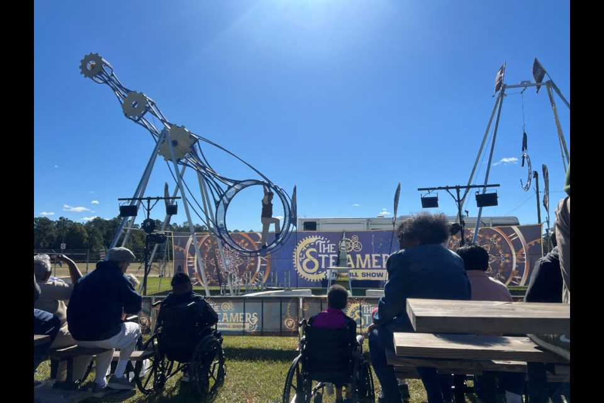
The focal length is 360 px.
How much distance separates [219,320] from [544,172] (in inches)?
436

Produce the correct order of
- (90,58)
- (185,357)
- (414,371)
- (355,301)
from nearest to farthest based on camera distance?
(414,371), (185,357), (355,301), (90,58)

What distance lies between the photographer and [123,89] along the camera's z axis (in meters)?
7.38

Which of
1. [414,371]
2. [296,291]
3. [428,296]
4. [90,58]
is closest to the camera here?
[428,296]

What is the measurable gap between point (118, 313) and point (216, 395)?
49.1 inches

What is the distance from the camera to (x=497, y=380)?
9.28ft

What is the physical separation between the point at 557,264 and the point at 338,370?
5.29 ft

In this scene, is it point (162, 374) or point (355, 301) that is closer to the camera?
point (162, 374)

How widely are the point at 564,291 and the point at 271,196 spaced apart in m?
6.61

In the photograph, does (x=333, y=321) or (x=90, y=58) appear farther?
(x=90, y=58)

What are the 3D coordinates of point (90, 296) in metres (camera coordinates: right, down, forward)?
(-1.65, 0.74, 2.79)

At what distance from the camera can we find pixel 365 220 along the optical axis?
17031 millimetres

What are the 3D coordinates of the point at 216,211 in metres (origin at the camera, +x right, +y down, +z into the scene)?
(-1.83, 0.22, 7.67)

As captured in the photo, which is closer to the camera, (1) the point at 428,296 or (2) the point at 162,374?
(1) the point at 428,296

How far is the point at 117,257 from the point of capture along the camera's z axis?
3014mm

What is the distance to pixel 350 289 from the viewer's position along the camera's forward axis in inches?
454

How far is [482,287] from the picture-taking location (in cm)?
258

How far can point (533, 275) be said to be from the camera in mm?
2254

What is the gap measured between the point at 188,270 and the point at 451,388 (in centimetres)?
1250

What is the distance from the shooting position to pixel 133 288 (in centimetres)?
301

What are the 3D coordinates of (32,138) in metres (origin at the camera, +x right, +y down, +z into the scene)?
(-1.12, -0.26, 1.49)

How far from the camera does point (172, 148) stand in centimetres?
712

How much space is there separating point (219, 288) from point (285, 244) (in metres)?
3.51
